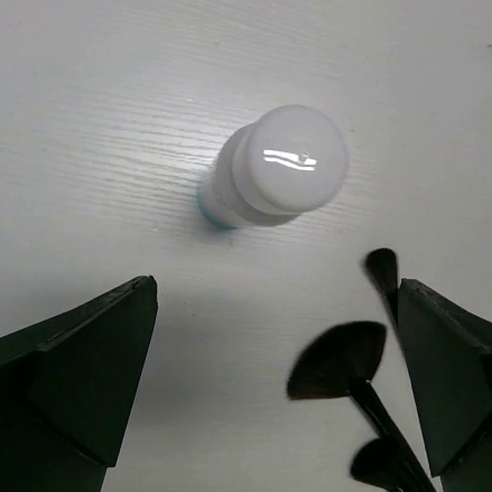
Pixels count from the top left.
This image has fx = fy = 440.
Is the thin brush at (337, 365) at a distance of less than 0.3 m from the tips of the gripper fingers? True or false?
true
Tell me the gap between the fingertips and the bottle. Answer in meters. No need to be exact.
0.04 m
